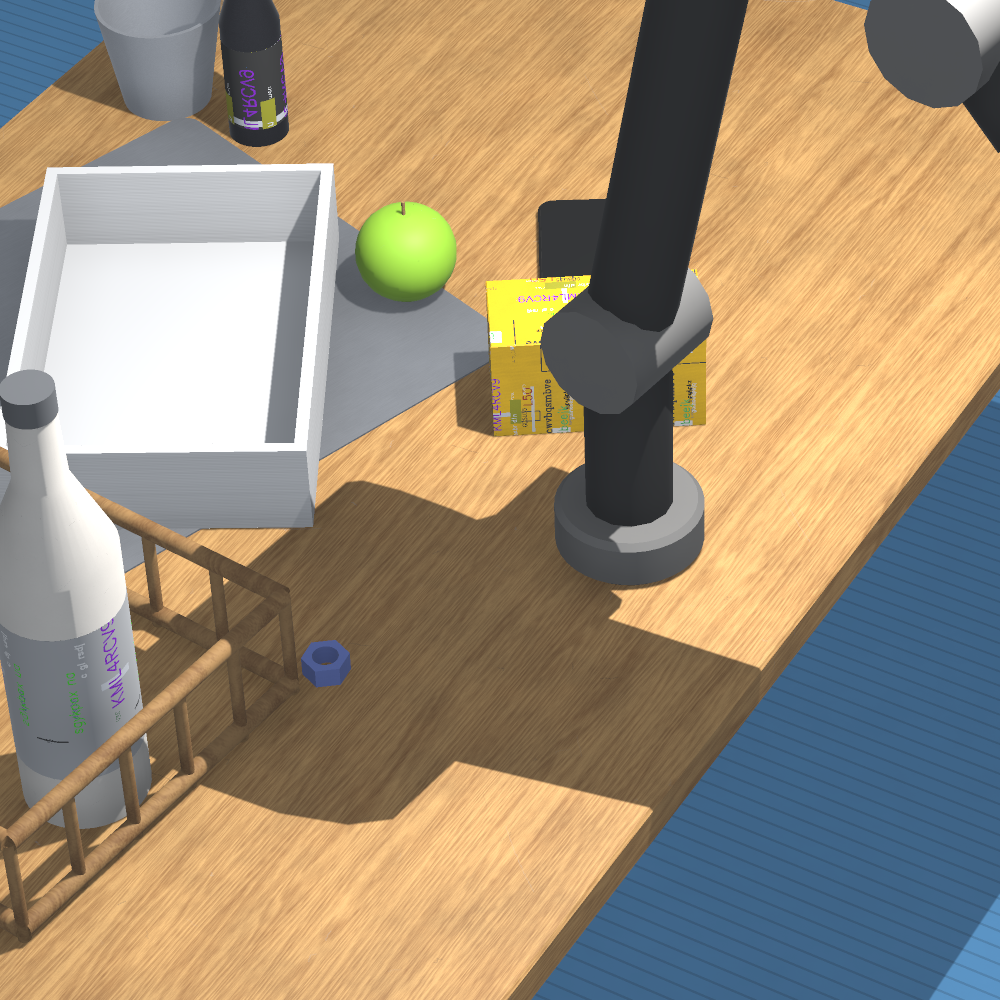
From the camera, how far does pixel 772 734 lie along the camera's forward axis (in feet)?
10.34

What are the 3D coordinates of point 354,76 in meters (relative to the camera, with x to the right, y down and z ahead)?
(-0.107, -0.312, 2.699)

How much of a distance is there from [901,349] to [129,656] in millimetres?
627

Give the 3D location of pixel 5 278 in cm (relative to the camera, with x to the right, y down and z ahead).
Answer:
(-34.1, -15.3, 252.7)

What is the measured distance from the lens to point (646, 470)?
7.332 feet

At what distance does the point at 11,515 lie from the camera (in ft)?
6.57

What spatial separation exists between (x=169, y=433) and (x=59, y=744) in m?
0.36

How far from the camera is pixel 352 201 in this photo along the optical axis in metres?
2.58

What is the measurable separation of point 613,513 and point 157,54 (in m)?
0.57

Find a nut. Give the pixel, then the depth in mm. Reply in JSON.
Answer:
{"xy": [326, 655], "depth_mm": 2226}

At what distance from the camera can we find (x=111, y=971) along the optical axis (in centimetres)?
204.8

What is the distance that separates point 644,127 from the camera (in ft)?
6.71

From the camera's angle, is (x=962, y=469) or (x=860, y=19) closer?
(x=860, y=19)

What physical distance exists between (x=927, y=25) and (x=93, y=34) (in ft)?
7.38

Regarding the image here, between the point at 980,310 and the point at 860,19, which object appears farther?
the point at 860,19

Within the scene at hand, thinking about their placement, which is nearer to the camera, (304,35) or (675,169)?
(675,169)

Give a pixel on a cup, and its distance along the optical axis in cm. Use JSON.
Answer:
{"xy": [161, 53], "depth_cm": 261.2}

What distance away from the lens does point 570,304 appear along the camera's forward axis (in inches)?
85.35

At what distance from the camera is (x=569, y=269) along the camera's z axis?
250.2cm
